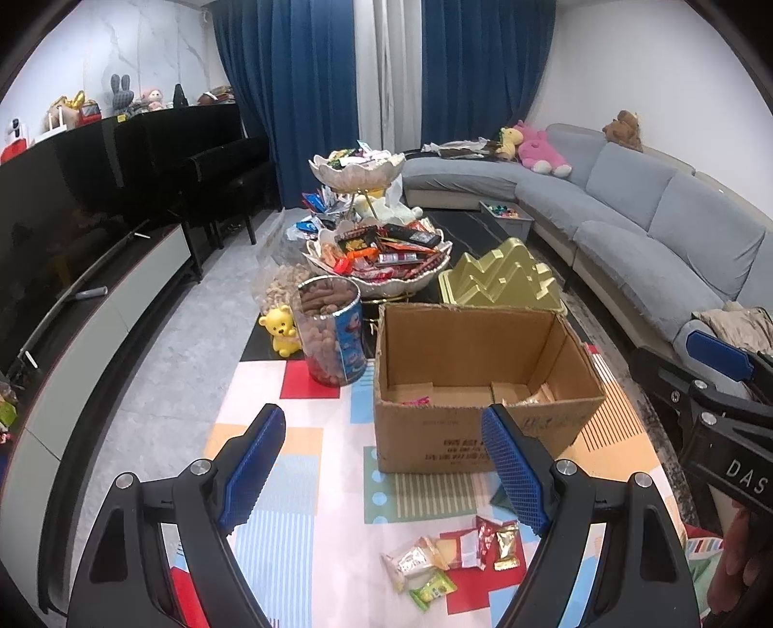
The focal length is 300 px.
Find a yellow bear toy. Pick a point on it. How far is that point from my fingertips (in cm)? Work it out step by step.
Where the fingertips would meet: at (382, 405), depth: about 13.1 cm
Yellow bear toy: at (278, 321), depth: about 46.5 cm
Ahead = object depth - fingertip depth = 46.5 - 13.1 = 33.4 cm
Right of the fingertips: about -17.1 cm
Down from the fingertips: about -4.6 cm
Distance = sqrt(ahead^2 + right^2 + down^2) = sqrt(33.4^2 + (-17.1)^2 + (-4.6)^2) = 37.8 cm
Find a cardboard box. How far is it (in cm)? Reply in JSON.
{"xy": [465, 358], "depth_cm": 39.5}
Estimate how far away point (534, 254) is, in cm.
162.4
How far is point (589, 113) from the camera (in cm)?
150.5
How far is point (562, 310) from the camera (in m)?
0.41
